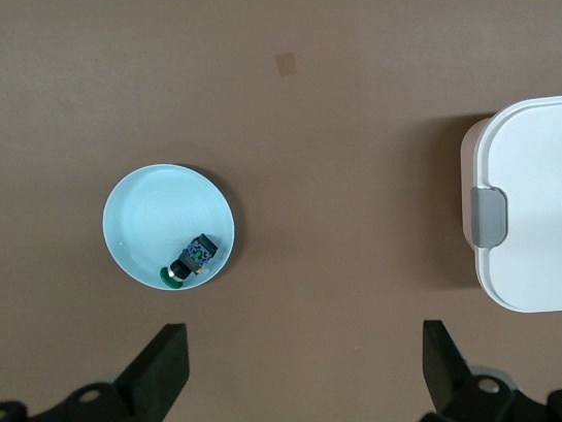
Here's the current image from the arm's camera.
Grasp planning: width of the light blue plate?
(A) 88 mm (B) 275 mm (C) 188 mm (D) 128 mm
=> C
I need to know which of the small dark blue-and-green component and the white lidded box is farther from the camera.
(A) the small dark blue-and-green component (B) the white lidded box
=> A
what depth is the light blue plate at
(A) 1002 mm (B) 575 mm
=> B
what is distance between the small dark blue-and-green component seen at column 197, row 257 and the light blue plate seen at column 150, row 211
(A) 100 mm (B) 199 mm
=> A
